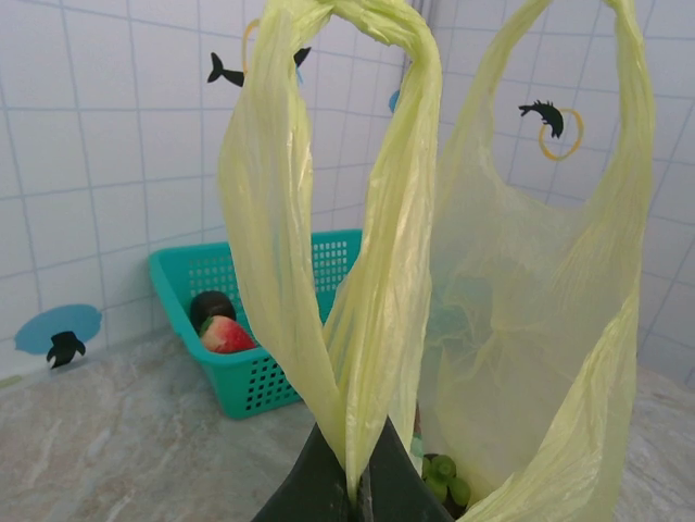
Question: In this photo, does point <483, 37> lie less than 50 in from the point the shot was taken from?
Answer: Yes

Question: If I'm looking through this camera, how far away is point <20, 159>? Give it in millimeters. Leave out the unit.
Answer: 416

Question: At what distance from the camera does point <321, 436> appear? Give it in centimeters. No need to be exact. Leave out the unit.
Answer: 7

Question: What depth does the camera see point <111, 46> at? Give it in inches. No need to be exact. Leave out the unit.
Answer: 17

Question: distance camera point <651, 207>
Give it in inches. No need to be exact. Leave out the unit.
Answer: 25

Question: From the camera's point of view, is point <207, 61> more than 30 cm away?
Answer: Yes

